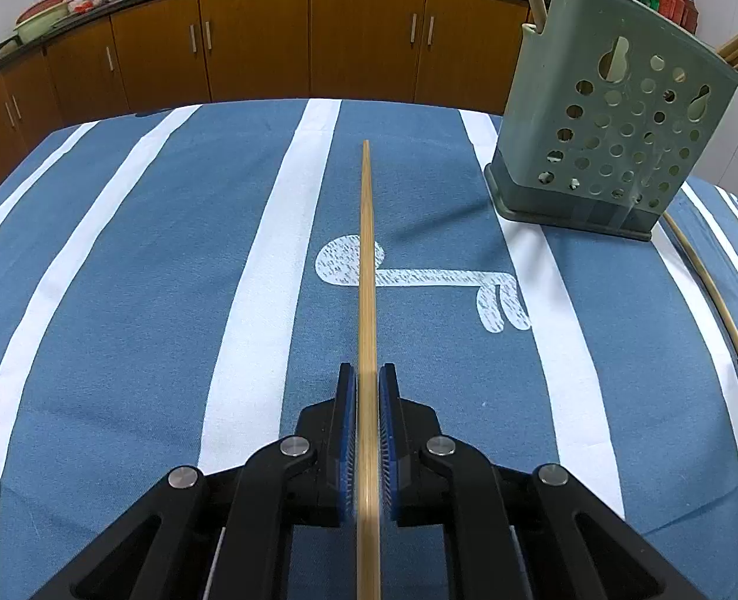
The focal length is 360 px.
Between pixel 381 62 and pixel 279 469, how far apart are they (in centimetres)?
131.4

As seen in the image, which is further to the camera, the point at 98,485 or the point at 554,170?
the point at 554,170

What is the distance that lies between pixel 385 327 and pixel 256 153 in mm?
156

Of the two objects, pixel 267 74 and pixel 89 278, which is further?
pixel 267 74

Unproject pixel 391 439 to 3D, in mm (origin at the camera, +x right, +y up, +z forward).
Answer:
(5, -32, 80)

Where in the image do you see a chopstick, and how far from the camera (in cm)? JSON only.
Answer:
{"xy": [365, 268], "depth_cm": 15.8}

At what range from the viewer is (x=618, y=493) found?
10.4 cm

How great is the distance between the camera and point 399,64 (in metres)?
1.070

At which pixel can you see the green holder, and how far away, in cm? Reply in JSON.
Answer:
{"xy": [609, 127], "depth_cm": 14.1}

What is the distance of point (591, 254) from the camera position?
7.31 inches

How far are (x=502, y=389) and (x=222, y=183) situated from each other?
0.620ft

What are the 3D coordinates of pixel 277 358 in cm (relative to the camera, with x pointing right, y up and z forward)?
(-3.5, -2.3, 13.5)

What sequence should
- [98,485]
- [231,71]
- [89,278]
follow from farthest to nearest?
[231,71] → [89,278] → [98,485]

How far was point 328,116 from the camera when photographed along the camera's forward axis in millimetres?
258

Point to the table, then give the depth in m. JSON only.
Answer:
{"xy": [104, 286], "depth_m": 0.148}

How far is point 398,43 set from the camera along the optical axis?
1.006m

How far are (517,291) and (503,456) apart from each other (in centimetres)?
8.0

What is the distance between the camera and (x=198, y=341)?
13.7cm

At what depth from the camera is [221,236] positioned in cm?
17.3

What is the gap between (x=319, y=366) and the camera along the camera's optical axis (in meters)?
0.135
